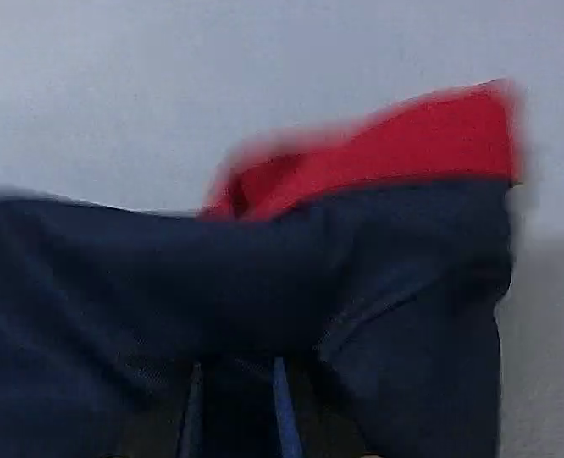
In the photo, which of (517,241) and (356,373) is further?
(517,241)

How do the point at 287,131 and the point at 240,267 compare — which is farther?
the point at 287,131

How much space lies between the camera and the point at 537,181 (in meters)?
0.16

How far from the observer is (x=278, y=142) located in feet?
0.61

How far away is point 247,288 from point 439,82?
0.13 metres

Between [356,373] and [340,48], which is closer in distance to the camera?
[356,373]

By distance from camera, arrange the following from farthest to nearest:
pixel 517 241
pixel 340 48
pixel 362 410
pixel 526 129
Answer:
pixel 340 48, pixel 526 129, pixel 517 241, pixel 362 410

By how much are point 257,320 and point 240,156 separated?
8.3 centimetres

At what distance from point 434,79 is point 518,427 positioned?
0.433 feet

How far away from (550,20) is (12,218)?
0.773 ft

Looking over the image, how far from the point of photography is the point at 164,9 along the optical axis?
0.24 meters

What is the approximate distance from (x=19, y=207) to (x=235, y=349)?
0.08 meters

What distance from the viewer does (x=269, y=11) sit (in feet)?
0.76

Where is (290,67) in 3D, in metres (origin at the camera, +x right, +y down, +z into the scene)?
(0.004, -0.066, 0.207)

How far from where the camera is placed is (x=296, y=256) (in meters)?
0.12

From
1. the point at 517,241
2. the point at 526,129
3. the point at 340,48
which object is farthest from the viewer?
the point at 340,48

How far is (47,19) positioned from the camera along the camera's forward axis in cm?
26.4

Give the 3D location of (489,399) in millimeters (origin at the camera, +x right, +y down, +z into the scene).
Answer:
(50, 40, 114)

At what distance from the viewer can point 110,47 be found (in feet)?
0.77

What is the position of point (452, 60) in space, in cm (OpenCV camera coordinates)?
(7.1, -6.9, 19.9)

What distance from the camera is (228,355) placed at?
118 millimetres

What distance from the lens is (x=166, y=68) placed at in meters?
0.22

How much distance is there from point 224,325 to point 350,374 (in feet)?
0.10
